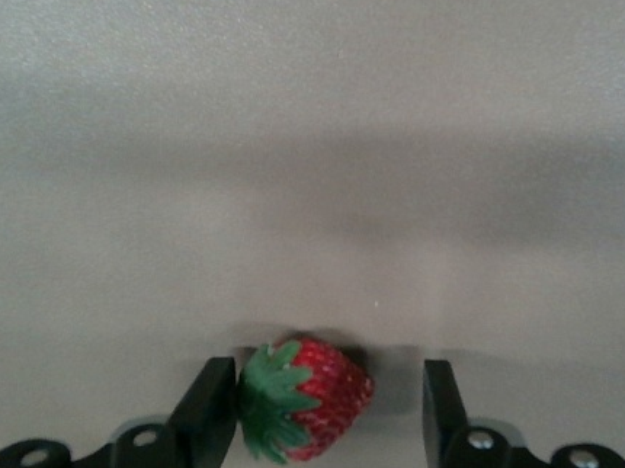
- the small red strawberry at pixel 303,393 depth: 14.1 cm.
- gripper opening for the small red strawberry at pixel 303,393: 3.0 cm.
